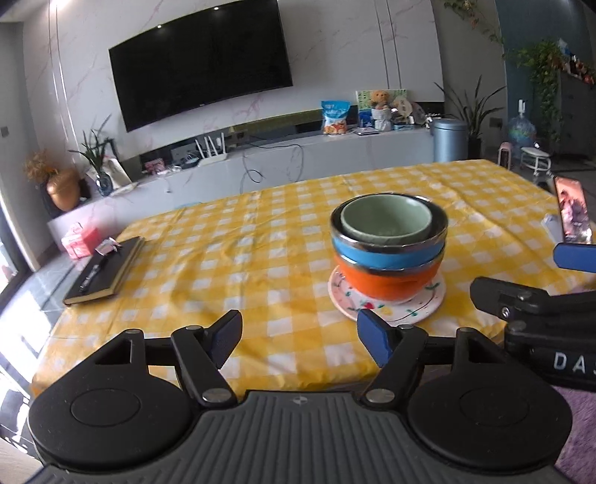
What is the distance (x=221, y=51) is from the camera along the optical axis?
143.5 centimetres

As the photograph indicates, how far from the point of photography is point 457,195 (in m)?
0.552

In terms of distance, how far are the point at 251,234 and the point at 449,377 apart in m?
0.516

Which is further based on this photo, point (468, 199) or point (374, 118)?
point (374, 118)

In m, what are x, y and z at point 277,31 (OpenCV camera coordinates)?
(-0.139, -1.407, 1.394)

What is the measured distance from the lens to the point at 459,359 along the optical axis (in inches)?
2.74

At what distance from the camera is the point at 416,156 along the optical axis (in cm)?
177.8

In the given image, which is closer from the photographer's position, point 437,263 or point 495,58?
point 437,263

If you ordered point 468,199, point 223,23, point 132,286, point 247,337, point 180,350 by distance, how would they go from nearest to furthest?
point 180,350, point 247,337, point 132,286, point 468,199, point 223,23

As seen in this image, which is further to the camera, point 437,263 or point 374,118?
point 374,118

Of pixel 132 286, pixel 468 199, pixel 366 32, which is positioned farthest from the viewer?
pixel 366 32

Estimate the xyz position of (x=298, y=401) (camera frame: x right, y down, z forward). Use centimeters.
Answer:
(0.0, 3.6, 5.9)

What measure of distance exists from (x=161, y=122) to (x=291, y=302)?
195.4cm

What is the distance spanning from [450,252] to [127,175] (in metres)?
2.278

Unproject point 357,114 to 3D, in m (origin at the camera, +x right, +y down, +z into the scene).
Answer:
(0.431, -0.986, 1.849)

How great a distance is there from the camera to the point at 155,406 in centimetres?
5.1

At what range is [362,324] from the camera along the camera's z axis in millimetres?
135

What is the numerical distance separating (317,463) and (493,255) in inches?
17.75

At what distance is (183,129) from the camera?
1.773 meters

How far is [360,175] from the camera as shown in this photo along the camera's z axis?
0.747 meters

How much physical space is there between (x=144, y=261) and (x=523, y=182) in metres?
0.989

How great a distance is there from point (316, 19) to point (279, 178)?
1197 millimetres

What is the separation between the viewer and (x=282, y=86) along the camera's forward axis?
161.7 centimetres
